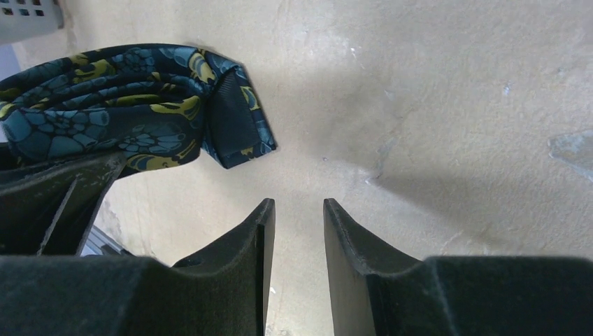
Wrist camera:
Relative to the surface at 556,178, the surface at 255,177 is further back by 109 mm.
As far as I can tell, the surface at 407,203 is 152 mm from the camera.
In the comparison between the surface at 510,155 and the surface at 91,145, the closer to the camera is the surface at 510,155.
The surface at 306,269 lies at roughly 219 mm from the camera.
The surface at 30,115 appears at a camera distance of 144 mm.
